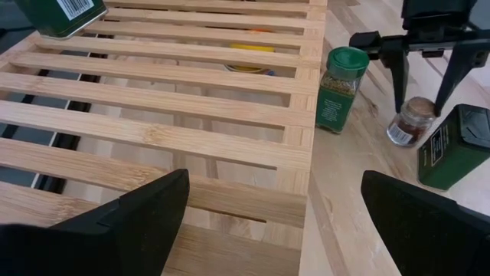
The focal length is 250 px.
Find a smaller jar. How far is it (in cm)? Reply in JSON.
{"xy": [412, 121], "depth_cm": 28.8}
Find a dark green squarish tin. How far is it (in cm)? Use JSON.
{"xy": [453, 152], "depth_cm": 24.5}
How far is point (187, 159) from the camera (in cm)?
33.1
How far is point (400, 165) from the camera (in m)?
0.306
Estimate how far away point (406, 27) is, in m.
0.292
